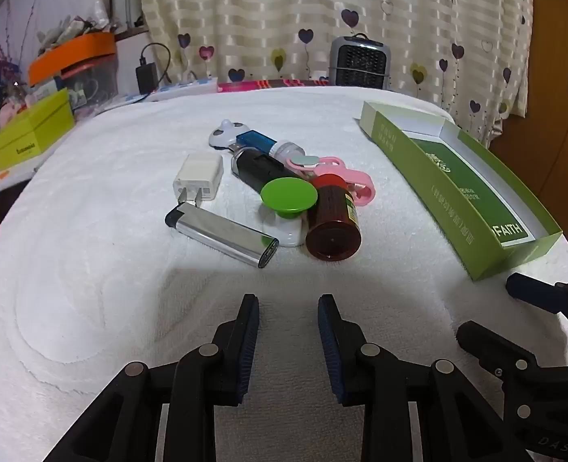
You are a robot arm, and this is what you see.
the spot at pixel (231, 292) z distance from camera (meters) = 0.131
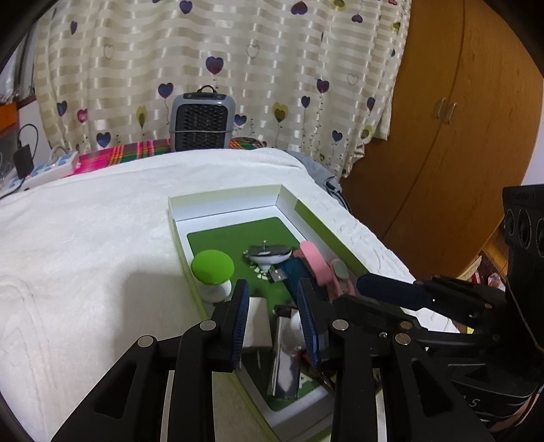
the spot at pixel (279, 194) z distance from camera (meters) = 0.278
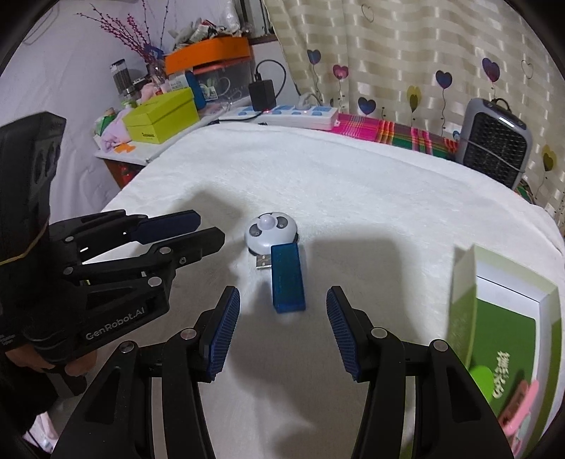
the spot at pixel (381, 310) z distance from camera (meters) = 0.140
